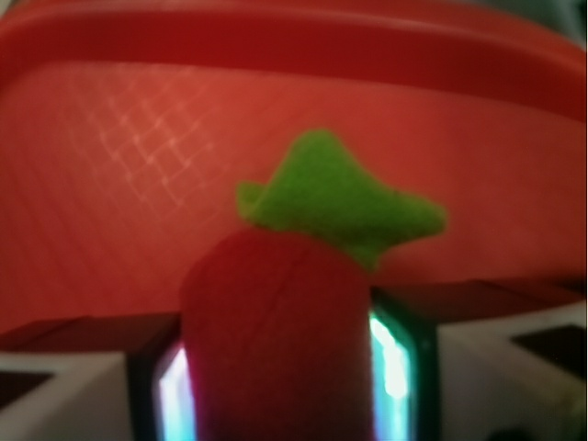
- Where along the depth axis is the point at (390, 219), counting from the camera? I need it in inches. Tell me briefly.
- Its depth is about 3.2 in.
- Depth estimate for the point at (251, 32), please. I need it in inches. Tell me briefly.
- About 3.2 in from the camera.
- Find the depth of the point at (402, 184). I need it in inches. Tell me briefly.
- The camera is 3.3 in from the point at (402, 184).
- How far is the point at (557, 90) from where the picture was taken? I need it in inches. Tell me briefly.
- Maybe 3.1 in.
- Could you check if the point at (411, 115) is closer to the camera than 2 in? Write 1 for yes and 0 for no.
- 0
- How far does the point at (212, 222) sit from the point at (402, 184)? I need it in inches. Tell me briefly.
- roughly 2.1 in
